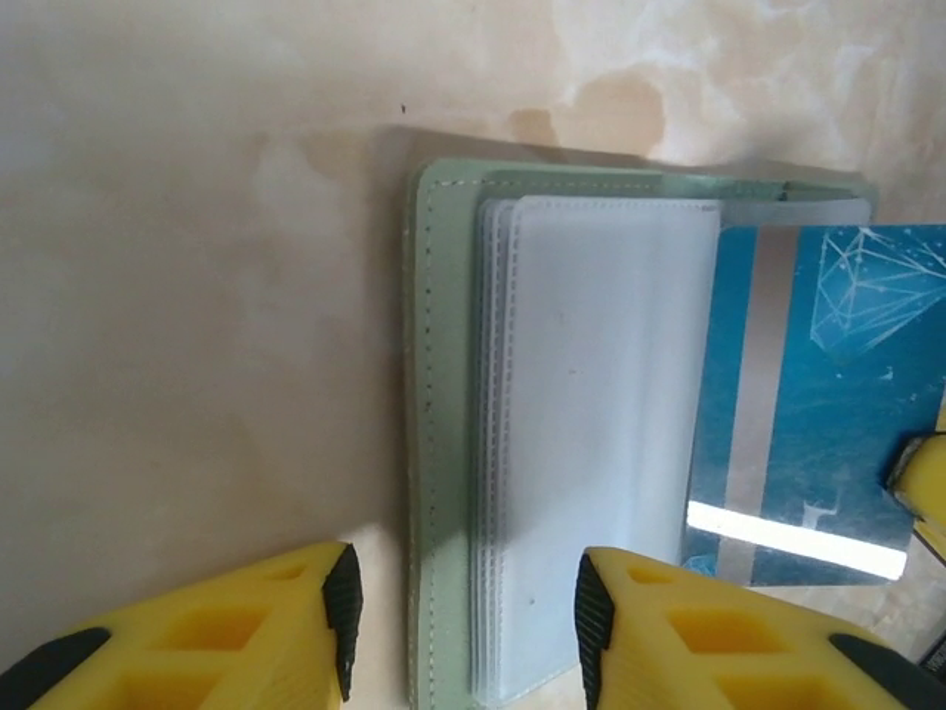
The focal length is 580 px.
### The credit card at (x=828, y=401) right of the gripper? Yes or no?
Yes

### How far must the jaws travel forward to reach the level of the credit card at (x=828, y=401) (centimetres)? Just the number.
4.0

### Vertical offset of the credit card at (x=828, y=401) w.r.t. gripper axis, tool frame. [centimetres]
0.9 up

